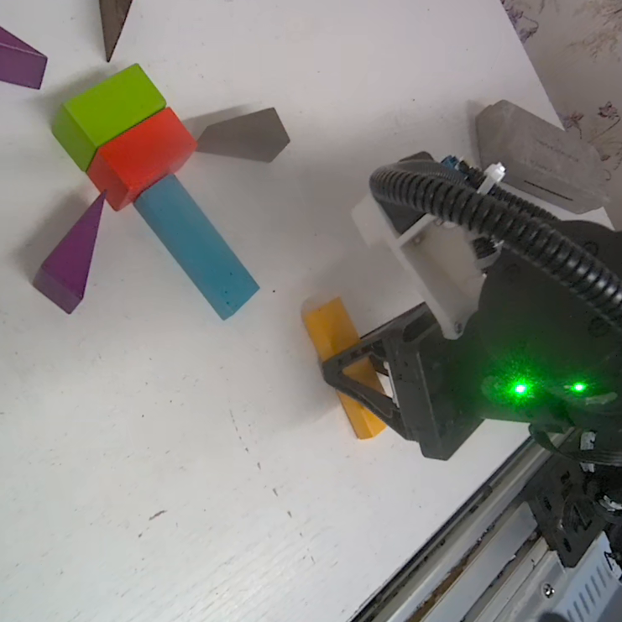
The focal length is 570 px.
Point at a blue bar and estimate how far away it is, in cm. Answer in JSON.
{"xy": [168, 209], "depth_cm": 35.1}
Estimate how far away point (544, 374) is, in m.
0.211
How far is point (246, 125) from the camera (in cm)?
39.3
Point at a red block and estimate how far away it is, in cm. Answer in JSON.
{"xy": [156, 146], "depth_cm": 34.0}
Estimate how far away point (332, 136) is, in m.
0.459
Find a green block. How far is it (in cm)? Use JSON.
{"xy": [112, 107], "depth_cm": 33.2}
